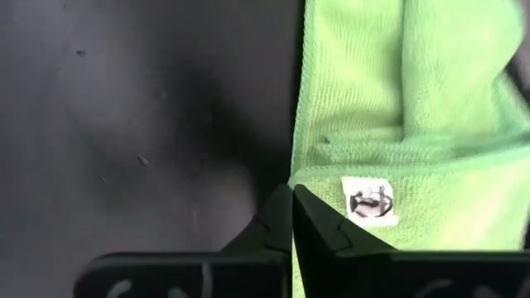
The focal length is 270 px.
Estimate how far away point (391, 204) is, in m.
0.12
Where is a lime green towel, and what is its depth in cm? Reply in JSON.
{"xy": [412, 118], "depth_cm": 12.4}
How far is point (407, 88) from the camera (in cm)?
12.3
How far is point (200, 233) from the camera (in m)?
0.13
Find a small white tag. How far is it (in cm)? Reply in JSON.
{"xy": [368, 193], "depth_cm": 12.2}
